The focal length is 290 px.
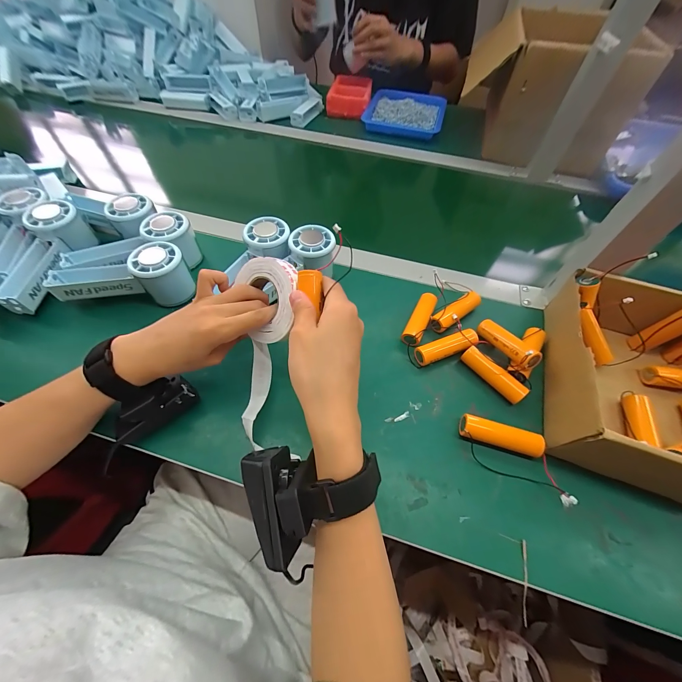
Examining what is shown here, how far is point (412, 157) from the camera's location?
58.9cm

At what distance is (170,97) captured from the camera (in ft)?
2.186

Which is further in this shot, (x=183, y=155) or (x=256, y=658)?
(x=183, y=155)

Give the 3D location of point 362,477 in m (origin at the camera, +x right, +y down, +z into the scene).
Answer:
(0.014, 0.088, 0.186)

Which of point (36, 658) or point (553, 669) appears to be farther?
point (553, 669)

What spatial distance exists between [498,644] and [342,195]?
1225 millimetres

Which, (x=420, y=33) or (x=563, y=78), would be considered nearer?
(x=563, y=78)

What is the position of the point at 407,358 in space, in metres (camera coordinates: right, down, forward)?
(0.077, 0.021, 0.338)

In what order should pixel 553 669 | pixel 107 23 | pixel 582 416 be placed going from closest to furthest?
pixel 582 416 < pixel 553 669 < pixel 107 23

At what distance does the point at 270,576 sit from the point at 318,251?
1.370ft

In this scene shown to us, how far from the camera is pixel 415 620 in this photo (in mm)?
610

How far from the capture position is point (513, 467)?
27.5cm

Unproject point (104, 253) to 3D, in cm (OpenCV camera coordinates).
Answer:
(-29.7, -11.0, 36.4)

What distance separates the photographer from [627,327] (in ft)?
1.147

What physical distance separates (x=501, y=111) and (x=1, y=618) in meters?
0.839

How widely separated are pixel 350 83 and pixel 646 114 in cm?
57.1

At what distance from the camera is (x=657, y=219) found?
268 millimetres

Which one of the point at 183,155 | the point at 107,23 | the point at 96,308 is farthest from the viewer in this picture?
the point at 183,155

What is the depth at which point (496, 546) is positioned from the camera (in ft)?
0.790

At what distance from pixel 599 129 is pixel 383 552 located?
2.334ft

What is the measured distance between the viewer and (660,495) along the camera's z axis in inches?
10.41

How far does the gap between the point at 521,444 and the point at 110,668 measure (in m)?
0.328

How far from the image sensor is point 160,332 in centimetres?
25.0
